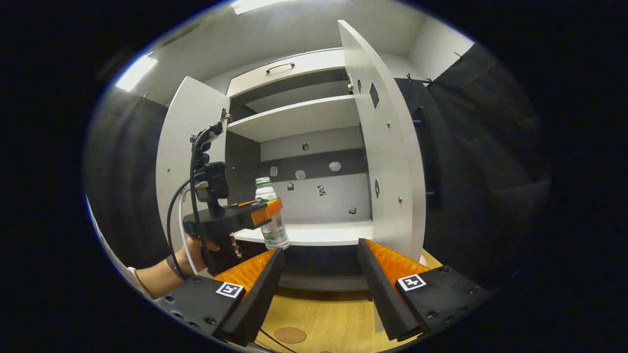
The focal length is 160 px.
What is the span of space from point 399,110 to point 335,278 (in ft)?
1.871

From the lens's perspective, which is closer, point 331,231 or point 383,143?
point 383,143

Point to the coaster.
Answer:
(290, 335)

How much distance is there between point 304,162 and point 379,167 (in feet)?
1.594

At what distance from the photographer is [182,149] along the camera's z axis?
30.9cm

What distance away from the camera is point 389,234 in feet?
0.720

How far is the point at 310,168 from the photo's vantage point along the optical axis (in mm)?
709

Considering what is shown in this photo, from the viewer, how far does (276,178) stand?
0.745 metres

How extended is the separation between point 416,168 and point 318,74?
1.756 feet

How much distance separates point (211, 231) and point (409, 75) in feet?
5.225

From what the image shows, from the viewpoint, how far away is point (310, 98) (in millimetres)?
627

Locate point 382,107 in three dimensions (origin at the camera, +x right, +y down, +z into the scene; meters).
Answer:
(0.092, -0.113, 0.178)

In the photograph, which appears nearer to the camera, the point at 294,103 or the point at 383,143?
the point at 383,143

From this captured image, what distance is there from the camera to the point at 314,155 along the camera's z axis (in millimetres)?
705

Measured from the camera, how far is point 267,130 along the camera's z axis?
0.606 m

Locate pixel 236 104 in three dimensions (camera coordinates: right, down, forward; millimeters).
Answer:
(-340, -371, 543)

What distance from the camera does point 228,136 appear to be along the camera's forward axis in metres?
0.521

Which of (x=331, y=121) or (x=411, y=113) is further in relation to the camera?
(x=411, y=113)
